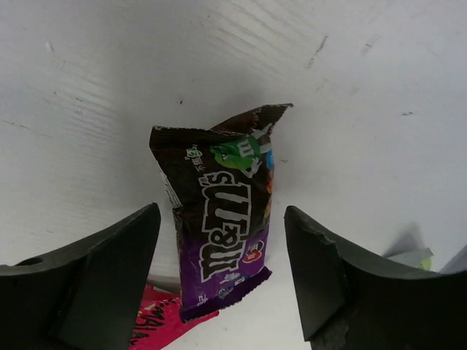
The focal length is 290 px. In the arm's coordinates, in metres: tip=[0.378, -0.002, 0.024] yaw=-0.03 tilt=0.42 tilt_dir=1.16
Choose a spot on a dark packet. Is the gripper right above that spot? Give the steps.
Dark packet: at (217, 169)
Where the gripper would land: (221, 211)
Offset right in the picture ≈ -0.003 m
Offset up in the picture ≈ 0.034 m
Picture right, in the arm's axes = (cos(yaw), sin(yaw)) = (cos(-0.03), sin(-0.03)) = (1.000, -0.030)
Picture up, in the arm's axes = (-sin(yaw), cos(yaw)) = (0.030, 1.000)
Move = offset right * picture right + offset up * picture up = -0.003 * (1.000, -0.030) + 0.034 * (0.030, 1.000) = (-0.002, 0.034) m
Goal = tip + move = (0.378, -0.002) + (-0.002, 0.034) = (0.376, 0.032) m
Distance to move = sqrt((-0.002)^2 + 0.034^2) = 0.034 m
Lined up (within 0.02 m)? 0.034 >= 0.02, so no
